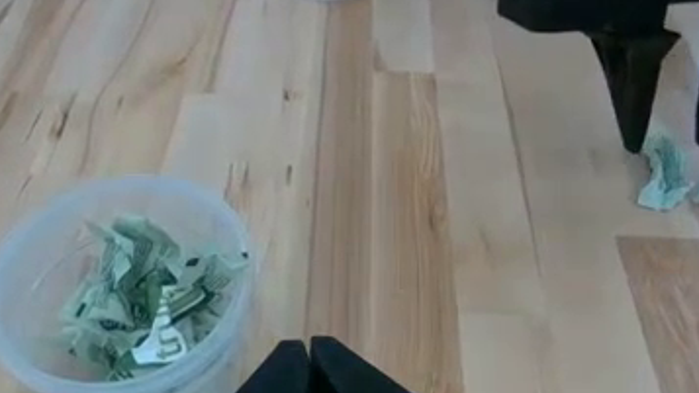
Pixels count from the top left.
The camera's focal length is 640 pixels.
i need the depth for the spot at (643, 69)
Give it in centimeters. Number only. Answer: 35.4
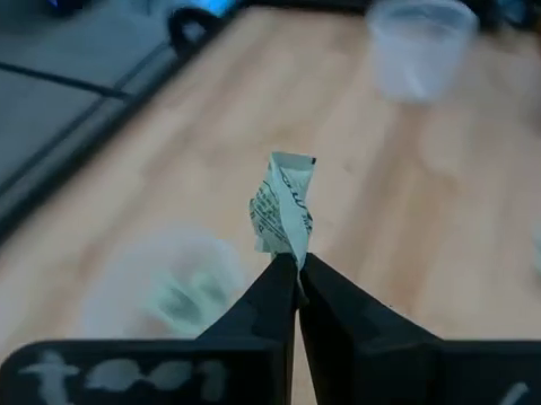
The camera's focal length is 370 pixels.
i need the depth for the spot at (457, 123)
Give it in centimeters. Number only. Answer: 41.1
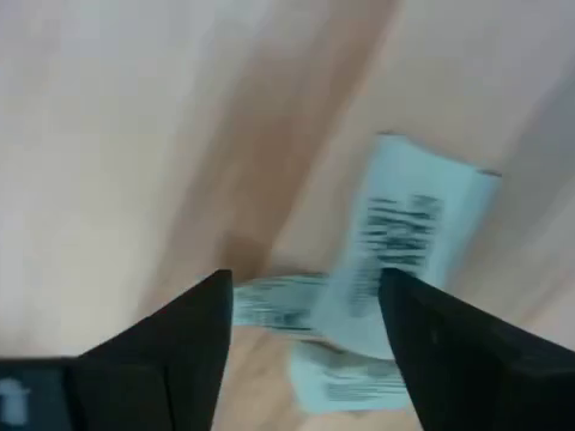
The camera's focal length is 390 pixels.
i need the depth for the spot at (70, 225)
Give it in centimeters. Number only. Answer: 13.7
